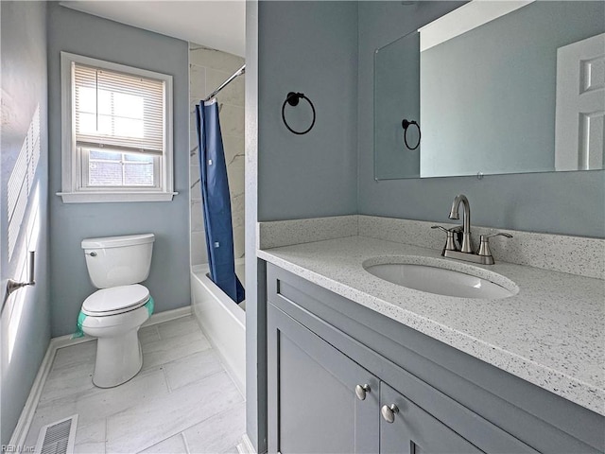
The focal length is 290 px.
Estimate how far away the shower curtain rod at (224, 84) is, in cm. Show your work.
Edges: (205, 101), (245, 66)
True size ≈ 37.2 cm
Size in pixels = √((245 - 205)² + (101 - 66)²) = 53 px
Distance from the camera = focal length · true size / size in pixels = 290 · 37.2 / 53 = 203.5 cm
